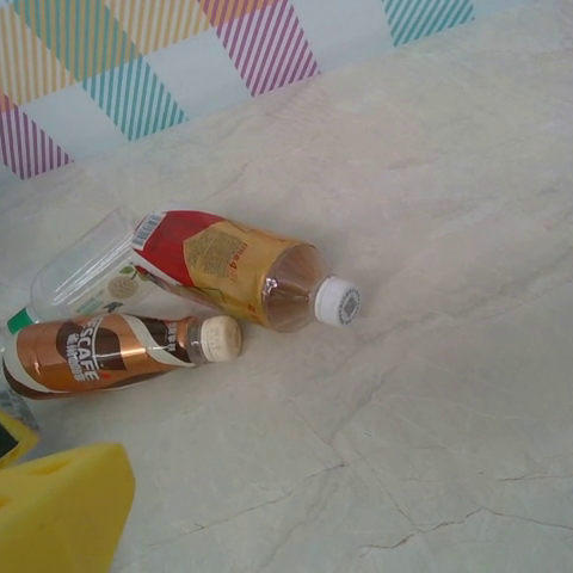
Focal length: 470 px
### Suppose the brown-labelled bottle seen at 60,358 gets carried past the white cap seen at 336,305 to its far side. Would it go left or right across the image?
right

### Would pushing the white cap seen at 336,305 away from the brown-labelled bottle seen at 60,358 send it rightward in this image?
yes

